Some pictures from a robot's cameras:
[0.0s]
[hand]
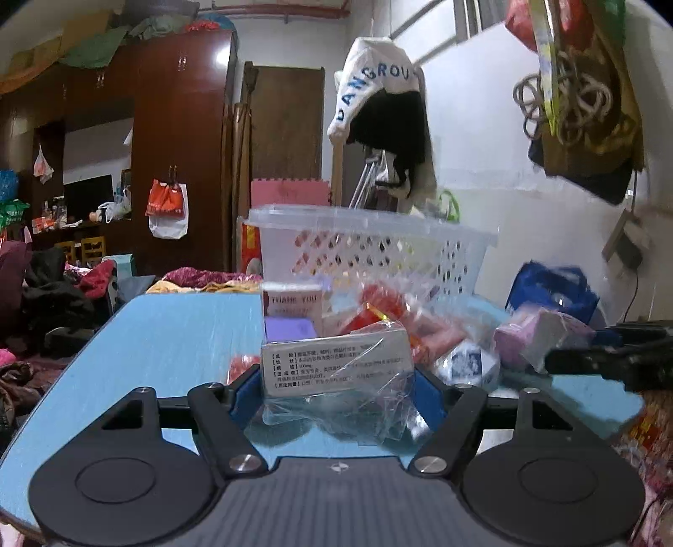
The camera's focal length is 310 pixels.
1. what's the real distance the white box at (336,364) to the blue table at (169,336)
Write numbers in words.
Twenty-four centimetres.
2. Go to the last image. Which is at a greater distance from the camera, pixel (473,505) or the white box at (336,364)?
The white box at (336,364).
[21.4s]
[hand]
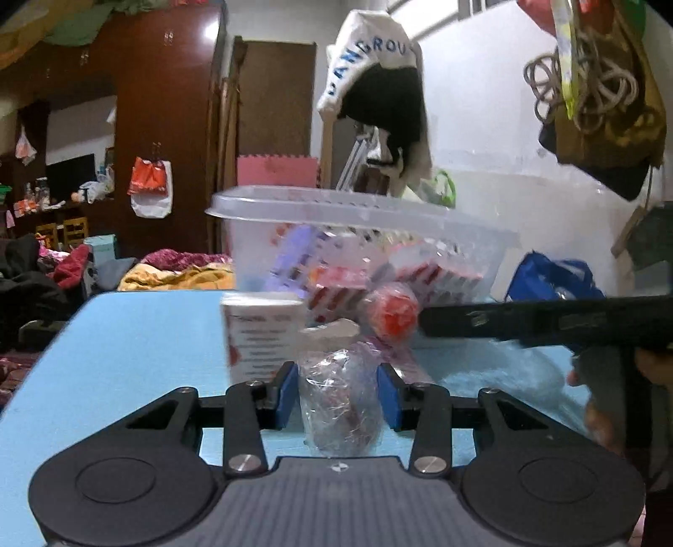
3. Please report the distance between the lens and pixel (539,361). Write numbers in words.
Twenty-eight centimetres.
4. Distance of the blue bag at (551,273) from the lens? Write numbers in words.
Sixty-seven centimetres.
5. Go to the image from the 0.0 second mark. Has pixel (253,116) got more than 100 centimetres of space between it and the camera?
Yep.
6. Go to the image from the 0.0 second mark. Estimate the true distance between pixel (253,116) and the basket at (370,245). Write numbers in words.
Two hundred eighty-two centimetres.
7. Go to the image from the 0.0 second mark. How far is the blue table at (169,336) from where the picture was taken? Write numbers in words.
Twenty-nine centimetres.
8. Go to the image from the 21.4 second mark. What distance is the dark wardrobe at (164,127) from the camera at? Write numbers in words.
One hundred seventy-eight centimetres.
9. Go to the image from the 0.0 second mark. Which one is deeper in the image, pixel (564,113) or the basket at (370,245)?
Pixel (564,113).
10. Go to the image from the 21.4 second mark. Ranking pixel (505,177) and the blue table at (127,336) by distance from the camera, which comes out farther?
Pixel (505,177).
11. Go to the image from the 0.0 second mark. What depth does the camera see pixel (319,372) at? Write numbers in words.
Thirteen centimetres.
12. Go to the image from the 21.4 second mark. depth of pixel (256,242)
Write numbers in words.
Twenty-two centimetres.
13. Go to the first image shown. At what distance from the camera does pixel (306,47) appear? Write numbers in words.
Two hundred thirty-two centimetres.
